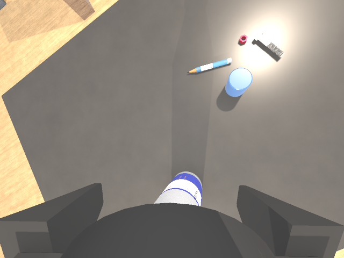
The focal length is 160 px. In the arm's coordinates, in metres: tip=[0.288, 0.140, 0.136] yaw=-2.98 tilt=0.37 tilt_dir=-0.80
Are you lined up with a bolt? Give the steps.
Bolt: pixel (268, 43)
Spot straight below the gripper: (194, 155)
Offset right in the picture ≈ 0.131 m
Offset up in the picture ≈ 0.206 m
Picture right, in the arm's axes = (cos(yaw), sin(yaw)) = (cos(-2.98), sin(-2.98)) = (-0.987, -0.161)
Picture up, in the arm's axes = (-sin(yaw), cos(yaw)) = (0.161, -0.987)
Move = offset right * picture right + offset up * picture up = 0.131 * (-0.987, -0.161) + 0.206 * (0.161, -0.987) = (-0.096, -0.224) m
Target = tip + move = (0.288, 0.140) + (-0.096, -0.224) = (0.192, -0.084) m
Distance to move = sqrt((-0.096)^2 + (-0.224)^2) = 0.244 m
Lined up (within 0.02 m)? 0.244 >= 0.02, so no
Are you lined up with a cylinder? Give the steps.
Cylinder: pixel (238, 82)
Spot straight below the gripper: (194, 155)
Offset right in the picture ≈ 0.073 m
Offset up in the picture ≈ 0.127 m
Picture right, in the arm's axes = (cos(yaw), sin(yaw)) = (cos(-2.98), sin(-2.98)) = (-0.987, -0.161)
Picture up, in the arm's axes = (-sin(yaw), cos(yaw)) = (0.161, -0.987)
Move = offset right * picture right + offset up * picture up = 0.073 * (-0.987, -0.161) + 0.127 * (0.161, -0.987) = (-0.052, -0.137) m
Target = tip + move = (0.288, 0.140) + (-0.052, -0.137) = (0.236, 0.003) m
Distance to move = sqrt((-0.052)^2 + (-0.137)^2) = 0.147 m
Lined up (within 0.02 m)? 0.147 >= 0.02, so no
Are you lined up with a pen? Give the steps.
Pen: pixel (211, 65)
Spot straight below the gripper: (194, 155)
Offset right in the picture ≈ 0.032 m
Offset up in the picture ≈ 0.174 m
Picture right, in the arm's axes = (cos(yaw), sin(yaw)) = (cos(-2.98), sin(-2.98)) = (-0.987, -0.161)
Picture up, in the arm's axes = (-sin(yaw), cos(yaw)) = (0.161, -0.987)
Move = offset right * picture right + offset up * picture up = 0.032 * (-0.987, -0.161) + 0.174 * (0.161, -0.987) = (-0.004, -0.177) m
Target = tip + move = (0.288, 0.140) + (-0.004, -0.177) = (0.284, -0.037) m
Distance to move = sqrt((-0.004)^2 + (-0.177)^2) = 0.177 m
Lined up (within 0.02 m)? 0.177 >= 0.02, so no
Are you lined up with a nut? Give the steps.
Nut: pixel (244, 37)
Spot straight below the gripper: (194, 155)
Offset right in the picture ≈ 0.094 m
Offset up in the picture ≈ 0.226 m
Picture right, in the arm's axes = (cos(yaw), sin(yaw)) = (cos(-2.98), sin(-2.98)) = (-0.987, -0.161)
Picture up, in the arm's axes = (-sin(yaw), cos(yaw)) = (0.161, -0.987)
Move = offset right * picture right + offset up * picture up = 0.094 * (-0.987, -0.161) + 0.226 * (0.161, -0.987) = (-0.056, -0.238) m
Target = tip + move = (0.288, 0.140) + (-0.056, -0.238) = (0.232, -0.098) m
Distance to move = sqrt((-0.056)^2 + (-0.238)^2) = 0.244 m
Lined up (within 0.02 m)? 0.244 >= 0.02, so no
